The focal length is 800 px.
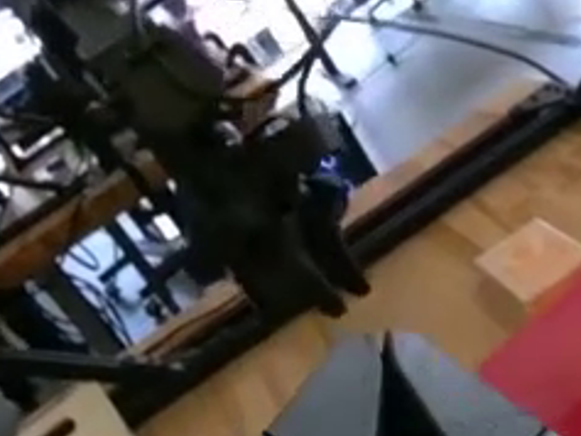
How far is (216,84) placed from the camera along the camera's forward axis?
54.1cm

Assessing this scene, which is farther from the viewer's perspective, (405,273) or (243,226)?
(405,273)

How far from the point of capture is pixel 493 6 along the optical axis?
4451 millimetres

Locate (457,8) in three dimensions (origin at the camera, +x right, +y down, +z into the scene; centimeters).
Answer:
(97.0, -121.2, 462.8)

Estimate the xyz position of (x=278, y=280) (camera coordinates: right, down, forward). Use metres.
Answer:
(-0.008, 0.045, 0.569)

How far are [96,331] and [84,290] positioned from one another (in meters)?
0.10

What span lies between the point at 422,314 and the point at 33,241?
1.27 metres

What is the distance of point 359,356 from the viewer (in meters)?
0.10

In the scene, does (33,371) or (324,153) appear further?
(33,371)

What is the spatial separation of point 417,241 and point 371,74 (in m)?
3.53

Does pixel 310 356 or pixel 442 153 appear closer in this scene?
pixel 310 356

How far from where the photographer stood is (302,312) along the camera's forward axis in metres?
0.80

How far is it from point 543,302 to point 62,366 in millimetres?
457

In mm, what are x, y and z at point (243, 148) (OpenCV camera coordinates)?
(-32, -49, 569)

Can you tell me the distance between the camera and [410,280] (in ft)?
2.47

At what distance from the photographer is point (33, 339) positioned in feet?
6.22

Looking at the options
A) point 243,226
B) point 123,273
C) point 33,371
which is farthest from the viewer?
point 123,273

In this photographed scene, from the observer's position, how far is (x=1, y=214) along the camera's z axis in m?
2.05

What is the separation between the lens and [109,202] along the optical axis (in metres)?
1.79

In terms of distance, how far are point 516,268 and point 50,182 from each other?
163.0cm

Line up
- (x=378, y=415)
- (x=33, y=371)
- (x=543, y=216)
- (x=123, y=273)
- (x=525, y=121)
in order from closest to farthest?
(x=378, y=415) < (x=543, y=216) < (x=33, y=371) < (x=525, y=121) < (x=123, y=273)

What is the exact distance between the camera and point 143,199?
1.81 metres

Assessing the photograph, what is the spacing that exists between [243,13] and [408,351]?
4.38m
